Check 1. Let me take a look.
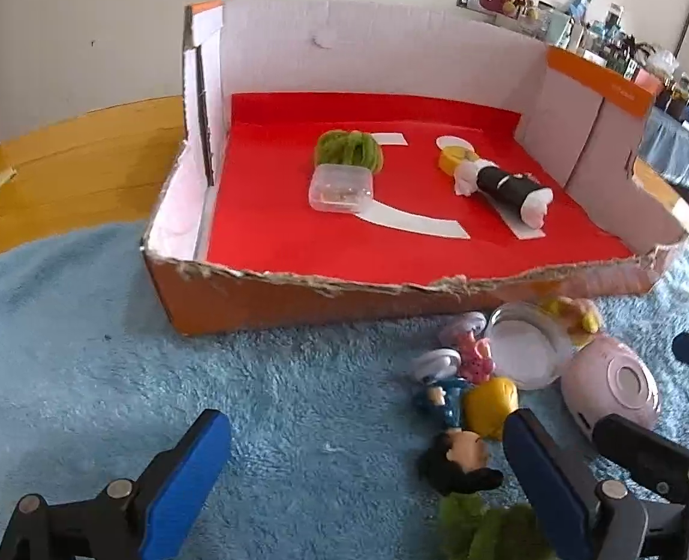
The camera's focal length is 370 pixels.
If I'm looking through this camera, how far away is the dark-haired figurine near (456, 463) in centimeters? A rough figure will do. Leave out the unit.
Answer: 10
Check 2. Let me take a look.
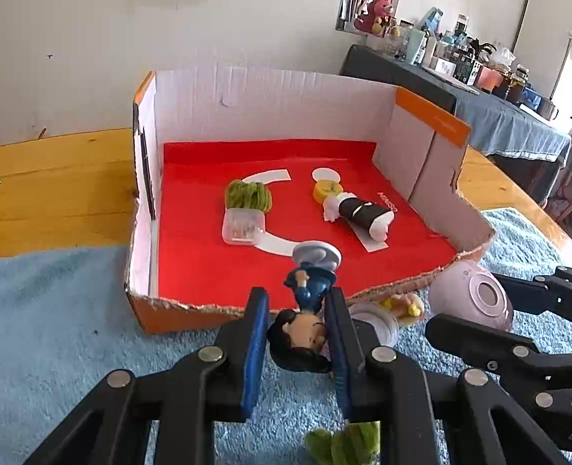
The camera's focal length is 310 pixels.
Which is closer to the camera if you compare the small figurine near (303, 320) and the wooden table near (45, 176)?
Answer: small figurine
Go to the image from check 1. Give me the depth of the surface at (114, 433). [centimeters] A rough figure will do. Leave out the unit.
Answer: 11
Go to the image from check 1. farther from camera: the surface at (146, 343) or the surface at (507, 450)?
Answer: surface at (146, 343)
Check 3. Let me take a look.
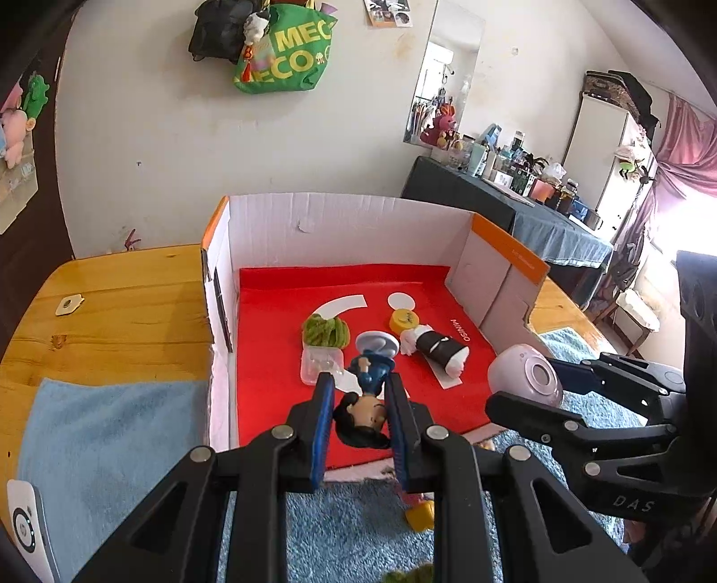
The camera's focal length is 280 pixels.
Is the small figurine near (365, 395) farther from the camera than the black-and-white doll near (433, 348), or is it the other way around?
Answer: black-and-white doll
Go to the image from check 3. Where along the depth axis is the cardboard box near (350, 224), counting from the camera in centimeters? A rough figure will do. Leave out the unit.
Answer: 27
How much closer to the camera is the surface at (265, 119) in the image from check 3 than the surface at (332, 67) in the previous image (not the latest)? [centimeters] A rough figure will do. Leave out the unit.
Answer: 38
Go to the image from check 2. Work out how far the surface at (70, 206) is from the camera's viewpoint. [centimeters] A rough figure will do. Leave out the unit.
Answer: 25
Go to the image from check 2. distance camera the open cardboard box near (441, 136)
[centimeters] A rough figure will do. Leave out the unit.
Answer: 27
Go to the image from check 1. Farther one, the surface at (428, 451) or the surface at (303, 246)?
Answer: surface at (303, 246)
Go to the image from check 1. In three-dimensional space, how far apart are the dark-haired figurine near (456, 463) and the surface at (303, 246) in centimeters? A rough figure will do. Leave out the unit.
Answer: 12
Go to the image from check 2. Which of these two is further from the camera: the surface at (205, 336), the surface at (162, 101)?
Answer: surface at (162, 101)
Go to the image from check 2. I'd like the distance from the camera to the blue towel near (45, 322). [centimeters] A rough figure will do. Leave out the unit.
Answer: 16
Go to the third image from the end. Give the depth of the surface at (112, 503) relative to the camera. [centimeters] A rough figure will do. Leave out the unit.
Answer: 6
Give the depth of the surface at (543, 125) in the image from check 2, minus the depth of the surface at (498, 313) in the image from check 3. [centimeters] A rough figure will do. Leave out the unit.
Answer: 70
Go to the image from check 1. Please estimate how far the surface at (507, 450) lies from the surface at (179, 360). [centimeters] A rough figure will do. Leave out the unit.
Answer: 12
